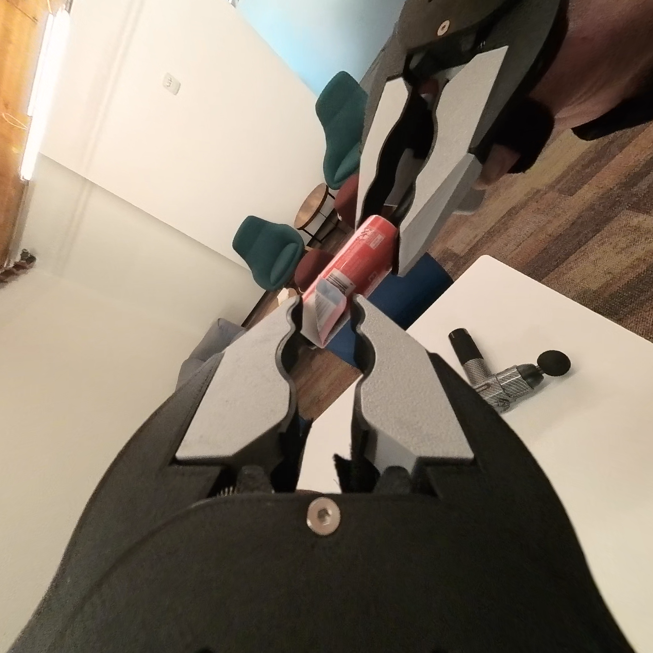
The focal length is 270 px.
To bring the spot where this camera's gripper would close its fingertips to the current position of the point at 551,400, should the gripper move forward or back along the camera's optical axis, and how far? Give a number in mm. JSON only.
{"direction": "forward", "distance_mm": 381}

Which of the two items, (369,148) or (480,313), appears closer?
(369,148)

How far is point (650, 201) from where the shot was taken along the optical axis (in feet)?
3.70

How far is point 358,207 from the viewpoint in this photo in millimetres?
171

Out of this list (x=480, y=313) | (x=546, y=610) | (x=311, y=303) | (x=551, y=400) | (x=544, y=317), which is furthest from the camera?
(x=480, y=313)

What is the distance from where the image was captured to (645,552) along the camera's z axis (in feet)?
1.26

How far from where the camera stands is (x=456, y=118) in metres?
0.13

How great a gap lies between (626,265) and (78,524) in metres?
1.66

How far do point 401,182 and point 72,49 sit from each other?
12.746 ft

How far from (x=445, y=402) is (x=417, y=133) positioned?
0.16 meters

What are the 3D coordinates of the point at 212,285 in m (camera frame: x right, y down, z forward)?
(-1.733, -0.628, 4.161)

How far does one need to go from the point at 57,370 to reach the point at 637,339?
4078 mm

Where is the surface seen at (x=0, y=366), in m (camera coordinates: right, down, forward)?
(-3.044, 0.370, 2.558)

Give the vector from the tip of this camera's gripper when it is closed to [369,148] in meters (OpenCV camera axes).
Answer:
(0.026, -0.093, 0.016)

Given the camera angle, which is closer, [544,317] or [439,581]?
[439,581]

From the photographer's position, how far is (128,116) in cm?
268.8

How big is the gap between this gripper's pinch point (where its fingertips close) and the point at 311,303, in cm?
0.9

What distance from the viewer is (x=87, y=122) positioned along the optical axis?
2.65m

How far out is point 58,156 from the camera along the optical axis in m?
2.76

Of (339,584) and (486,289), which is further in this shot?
(486,289)

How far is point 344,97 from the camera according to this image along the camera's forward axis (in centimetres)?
276.2

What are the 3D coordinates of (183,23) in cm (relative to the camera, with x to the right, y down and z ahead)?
(-126.2, -266.9, 241.7)

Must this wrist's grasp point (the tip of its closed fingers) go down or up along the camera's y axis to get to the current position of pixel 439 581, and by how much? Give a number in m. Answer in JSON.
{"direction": "down", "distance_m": 0.054}

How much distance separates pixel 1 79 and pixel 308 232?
298.1 centimetres

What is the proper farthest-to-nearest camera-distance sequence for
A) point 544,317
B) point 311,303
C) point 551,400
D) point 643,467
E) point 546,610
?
point 544,317, point 551,400, point 643,467, point 311,303, point 546,610

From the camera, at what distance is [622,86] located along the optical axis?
146mm

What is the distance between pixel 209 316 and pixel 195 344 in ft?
1.69
